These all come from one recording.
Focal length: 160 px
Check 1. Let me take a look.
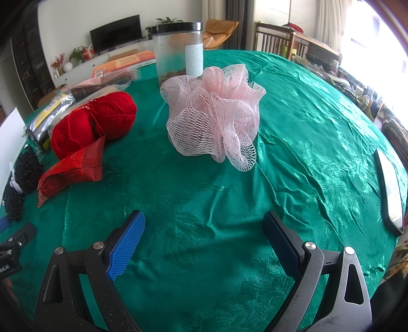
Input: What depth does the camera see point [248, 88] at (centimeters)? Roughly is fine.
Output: It's roughly 12 cm from the lens.
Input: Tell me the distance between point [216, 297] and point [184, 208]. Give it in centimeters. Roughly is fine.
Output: roughly 7 cm
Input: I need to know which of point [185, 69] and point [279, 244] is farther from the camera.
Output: Point [185, 69], I'd say.
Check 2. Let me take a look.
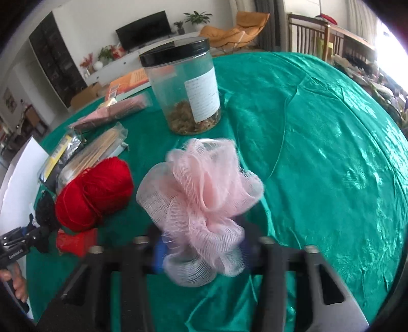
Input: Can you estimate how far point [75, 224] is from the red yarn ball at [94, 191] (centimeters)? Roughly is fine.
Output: The distance is about 5 cm.
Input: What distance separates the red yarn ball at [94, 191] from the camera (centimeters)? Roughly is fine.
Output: About 14 cm.
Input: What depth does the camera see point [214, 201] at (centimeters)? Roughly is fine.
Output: That's 9 cm.
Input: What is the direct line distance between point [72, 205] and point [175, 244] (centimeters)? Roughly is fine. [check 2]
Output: I'd say 13 cm.
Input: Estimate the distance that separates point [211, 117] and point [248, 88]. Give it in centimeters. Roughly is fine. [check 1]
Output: Roughly 5 cm.
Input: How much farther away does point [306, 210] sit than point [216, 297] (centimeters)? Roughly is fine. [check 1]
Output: Approximately 3 cm.
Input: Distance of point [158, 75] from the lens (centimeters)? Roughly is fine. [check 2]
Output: Roughly 14 cm from the viewpoint.
